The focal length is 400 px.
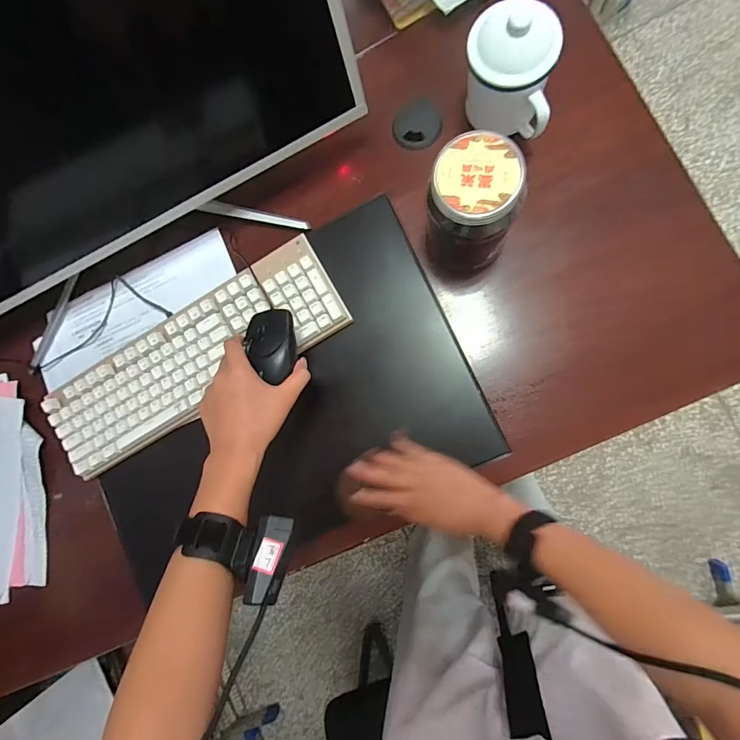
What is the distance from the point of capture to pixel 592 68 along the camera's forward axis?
496 mm

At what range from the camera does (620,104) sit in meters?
0.499

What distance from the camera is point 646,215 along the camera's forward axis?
48.2 centimetres

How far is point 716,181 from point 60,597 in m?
1.874

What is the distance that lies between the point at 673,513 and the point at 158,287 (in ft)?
4.583

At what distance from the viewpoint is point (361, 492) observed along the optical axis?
0.484 meters

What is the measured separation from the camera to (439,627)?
2.023 ft

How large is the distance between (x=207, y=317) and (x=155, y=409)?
0.460 ft

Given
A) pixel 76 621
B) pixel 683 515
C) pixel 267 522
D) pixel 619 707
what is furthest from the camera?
pixel 683 515

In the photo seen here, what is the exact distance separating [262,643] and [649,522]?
4.017ft

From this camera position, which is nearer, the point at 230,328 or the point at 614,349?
the point at 614,349

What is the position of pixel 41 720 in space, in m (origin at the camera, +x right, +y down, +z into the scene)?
(-0.538, 0.574, 0.662)

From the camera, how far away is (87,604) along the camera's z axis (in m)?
0.734

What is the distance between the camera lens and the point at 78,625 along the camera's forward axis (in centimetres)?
71.8

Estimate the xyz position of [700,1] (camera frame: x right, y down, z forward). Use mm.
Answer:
(987, -1101, 1207)

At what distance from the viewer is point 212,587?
308mm

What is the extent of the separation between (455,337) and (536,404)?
0.128 meters

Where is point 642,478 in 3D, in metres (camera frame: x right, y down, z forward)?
(0.786, 0.312, 1.164)

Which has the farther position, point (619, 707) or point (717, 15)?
point (717, 15)

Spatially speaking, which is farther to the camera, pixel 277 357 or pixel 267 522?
pixel 277 357

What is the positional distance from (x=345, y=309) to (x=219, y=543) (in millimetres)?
308

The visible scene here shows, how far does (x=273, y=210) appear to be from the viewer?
1.832 ft

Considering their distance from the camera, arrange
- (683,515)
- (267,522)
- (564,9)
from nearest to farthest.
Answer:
(267,522)
(564,9)
(683,515)
